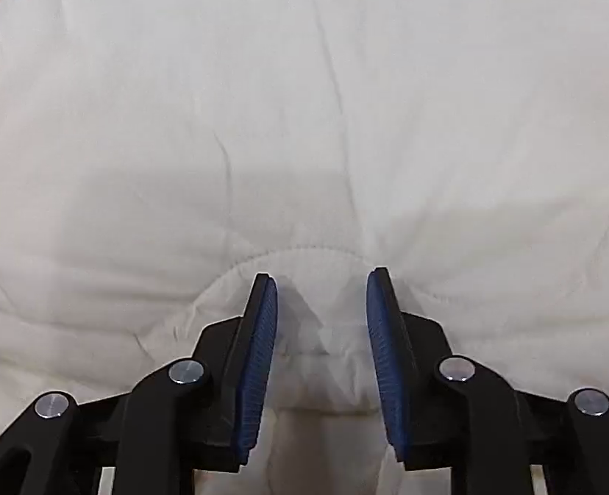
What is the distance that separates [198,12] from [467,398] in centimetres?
20.3

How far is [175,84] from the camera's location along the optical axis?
17.0cm

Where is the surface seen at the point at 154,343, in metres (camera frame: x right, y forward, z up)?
(-0.043, 0.125, -0.029)

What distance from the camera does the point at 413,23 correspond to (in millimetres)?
171

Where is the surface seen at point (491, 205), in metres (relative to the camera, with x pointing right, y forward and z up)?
(0.056, 0.127, 0.011)

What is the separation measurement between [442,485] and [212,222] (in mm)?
101

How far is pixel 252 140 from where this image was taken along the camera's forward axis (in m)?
0.151

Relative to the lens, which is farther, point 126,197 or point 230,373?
point 126,197

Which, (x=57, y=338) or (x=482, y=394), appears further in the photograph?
(x=57, y=338)

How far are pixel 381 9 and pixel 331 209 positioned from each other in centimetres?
10.7

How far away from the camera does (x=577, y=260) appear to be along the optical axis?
0.376 feet

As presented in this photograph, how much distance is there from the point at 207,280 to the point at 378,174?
61 mm

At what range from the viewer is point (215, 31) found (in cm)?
18.6

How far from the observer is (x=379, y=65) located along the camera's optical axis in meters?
0.161

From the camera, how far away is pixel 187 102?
16.4cm

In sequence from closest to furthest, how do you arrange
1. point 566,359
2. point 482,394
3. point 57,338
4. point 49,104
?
point 482,394
point 566,359
point 57,338
point 49,104

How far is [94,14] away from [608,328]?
27.1 cm

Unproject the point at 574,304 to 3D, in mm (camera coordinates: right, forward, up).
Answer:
(75, 111, -19)

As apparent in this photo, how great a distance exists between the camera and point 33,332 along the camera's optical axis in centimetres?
13.0

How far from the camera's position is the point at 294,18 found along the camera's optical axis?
0.187m

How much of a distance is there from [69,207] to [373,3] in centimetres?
15.6

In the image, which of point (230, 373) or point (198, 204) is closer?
point (230, 373)

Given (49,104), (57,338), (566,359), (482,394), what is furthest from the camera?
(49,104)
